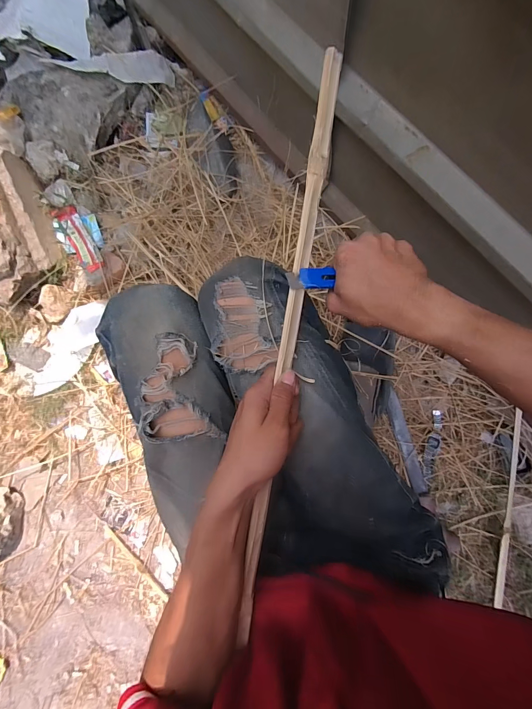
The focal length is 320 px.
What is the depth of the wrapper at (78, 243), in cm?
84.5
